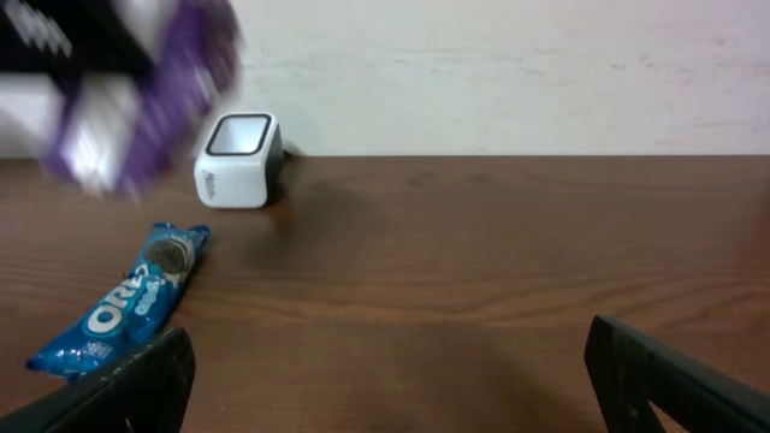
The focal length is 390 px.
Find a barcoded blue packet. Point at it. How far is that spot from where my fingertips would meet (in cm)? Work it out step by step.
Where the fingertips would meet: at (380, 358), depth: about 9.5 cm
Barcoded blue packet: at (122, 324), depth: about 29.2 cm
Forward = object depth - fingertip depth = 29.2 - 9.5 = 19.7 cm
Right of the fingertips: about -19.5 cm
Down from the fingertips: about 4.8 cm
Total distance = sqrt(forward^2 + right^2 + down^2) = sqrt(19.7^2 + (-19.5)^2 + 4.8^2) = 28.1 cm
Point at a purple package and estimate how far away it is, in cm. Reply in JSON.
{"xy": [132, 118], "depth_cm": 21.0}
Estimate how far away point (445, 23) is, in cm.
50.8
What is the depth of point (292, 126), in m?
0.594
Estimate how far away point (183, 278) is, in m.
0.355
